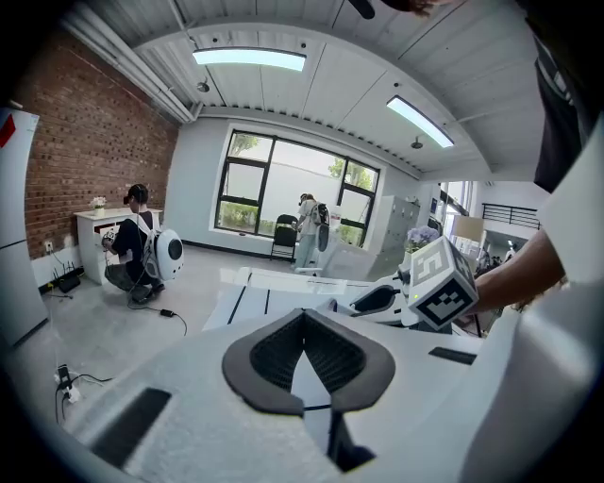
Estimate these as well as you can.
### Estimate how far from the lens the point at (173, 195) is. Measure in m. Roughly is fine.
2.29 m

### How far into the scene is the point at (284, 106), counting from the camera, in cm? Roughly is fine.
199 cm

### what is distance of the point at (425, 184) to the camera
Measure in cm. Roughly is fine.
319 cm

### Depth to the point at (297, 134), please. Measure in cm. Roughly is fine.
249 cm

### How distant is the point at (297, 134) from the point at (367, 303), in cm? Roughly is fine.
316 cm

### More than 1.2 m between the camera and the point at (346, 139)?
Yes

